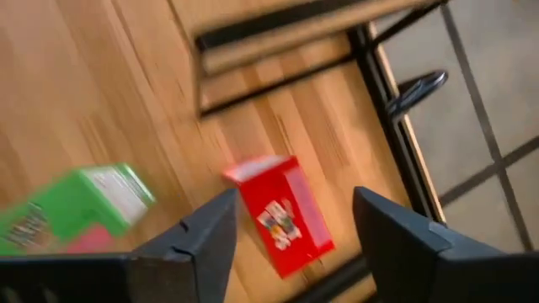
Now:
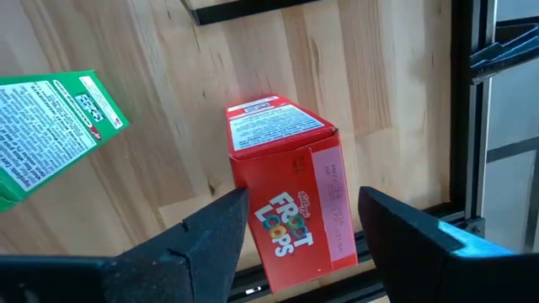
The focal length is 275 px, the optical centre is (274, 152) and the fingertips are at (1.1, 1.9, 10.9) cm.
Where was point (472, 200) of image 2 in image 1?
[430, 209]
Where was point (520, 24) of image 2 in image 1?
[409, 83]
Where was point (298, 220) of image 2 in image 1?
[287, 220]
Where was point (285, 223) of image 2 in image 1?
[279, 223]
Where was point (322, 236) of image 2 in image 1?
[305, 229]
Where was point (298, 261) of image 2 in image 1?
[293, 250]
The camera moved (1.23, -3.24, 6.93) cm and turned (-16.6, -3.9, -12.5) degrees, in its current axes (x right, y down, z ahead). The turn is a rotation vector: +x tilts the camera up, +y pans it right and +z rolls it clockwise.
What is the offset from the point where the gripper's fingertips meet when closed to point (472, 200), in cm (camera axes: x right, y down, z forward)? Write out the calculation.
Same point in image 1: (430, 209)
Lens distortion: small
Corrected for the turn = (430, 209) rotated by (16.6, 3.9, 12.5) degrees = (442, 164)
Disparity in y = 164 - 200 = -36 px
Pixels from centre = 164 - 152 = 12 px
Depth = (focal length · move down - pixels from centre · move ahead) / disparity = (275 · (-3.24) - 12 · 6.93) / (-36) = (-891 - 83.16) / (-36) = -974.16 / (-36) = 27.1 cm
Right of the camera ≈ 19.8 cm
Down from the camera ≈ 4.9 cm
From the fingertips = (right, down, depth) - fingertips = (19.8, 4.9, 27.1) - (1.1, 1.9, 10.9) = (18.7, 3.0, 16.2) cm
Would closing now pinch that exact spot? no
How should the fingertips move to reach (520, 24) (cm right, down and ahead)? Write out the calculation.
Same point in image 1: (409, 83)
Lens distortion: small
Corrected for the turn = (409, 83) rotated by (16.6, 3.9, 12.5) degrees = (473, 25)
Disparity in x = 473 - 520 = -47 px
Pixels from centre = 473 - 274 = 199 px
Depth = (focal length · move right - pixels from centre · move ahead) / disparity = (275 · 1.23 - 199 · 6.93) / (-47) = (338.25 - 1379.07) / (-47) = -1040.82 / (-47) = 22.1 cm
Right of the camera = (x - centre x) · depth / focal length = (520 - 274) · 22.1 / 275 = 19.8 cm
Down from the camera = (y - centre y) · depth / focal length = (24 - 152) · 22.1 / 275 = -10.3 cm
From the fingertips = (right, down, depth) - fingertips = (19.8, -10.3, 22.1) - (1.1, 1.9, 10.9) = (18.7, -12.2, 11.2) cm
Would closing now pinch that exact spot? no
